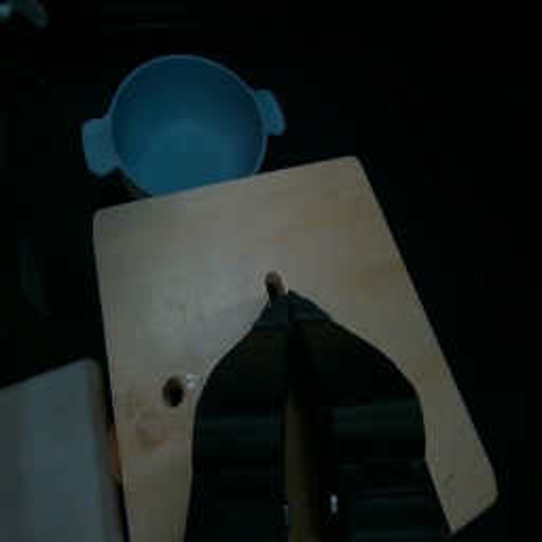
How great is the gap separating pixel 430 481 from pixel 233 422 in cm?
4.2

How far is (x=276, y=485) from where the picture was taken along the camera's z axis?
0.223 ft

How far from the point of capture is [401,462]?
0.07 meters

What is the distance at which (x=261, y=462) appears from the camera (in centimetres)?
7.0

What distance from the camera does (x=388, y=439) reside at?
0.07 metres

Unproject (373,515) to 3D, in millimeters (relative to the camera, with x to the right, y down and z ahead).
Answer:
(20, 36, 64)

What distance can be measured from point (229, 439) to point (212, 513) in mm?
11

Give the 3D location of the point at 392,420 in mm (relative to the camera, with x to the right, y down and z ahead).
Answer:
(26, 24, 71)

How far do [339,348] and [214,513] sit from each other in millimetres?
44

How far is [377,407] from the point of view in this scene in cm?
7.2

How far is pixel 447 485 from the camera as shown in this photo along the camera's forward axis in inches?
5.22

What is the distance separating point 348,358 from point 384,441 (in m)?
0.02

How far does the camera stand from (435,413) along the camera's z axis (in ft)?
0.47

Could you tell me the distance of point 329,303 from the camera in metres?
0.15

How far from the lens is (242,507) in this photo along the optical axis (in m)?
0.07

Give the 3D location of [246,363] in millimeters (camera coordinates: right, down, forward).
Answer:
(-7, 18, 86)
